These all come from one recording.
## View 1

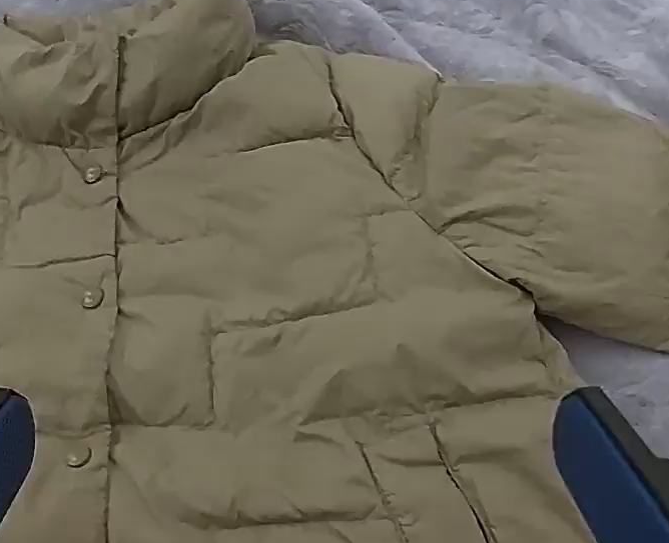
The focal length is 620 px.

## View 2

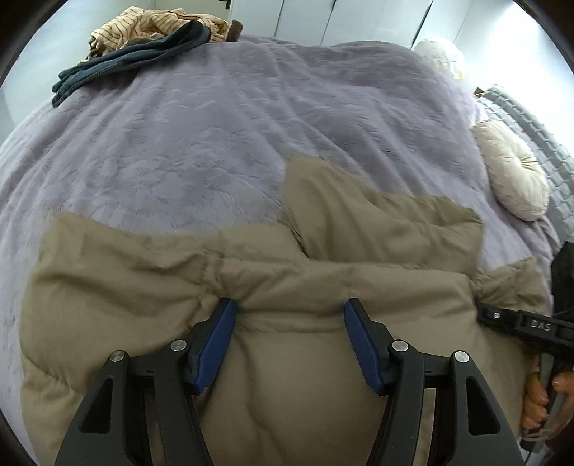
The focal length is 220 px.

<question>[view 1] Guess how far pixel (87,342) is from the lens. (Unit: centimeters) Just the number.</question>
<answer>32.8</answer>
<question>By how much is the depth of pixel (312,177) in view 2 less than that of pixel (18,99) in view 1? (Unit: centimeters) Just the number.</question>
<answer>23.0</answer>
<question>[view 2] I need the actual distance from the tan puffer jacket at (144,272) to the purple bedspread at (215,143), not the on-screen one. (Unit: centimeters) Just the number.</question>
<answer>18.2</answer>
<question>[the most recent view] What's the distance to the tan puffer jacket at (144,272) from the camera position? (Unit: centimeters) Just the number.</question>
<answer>10.6</answer>
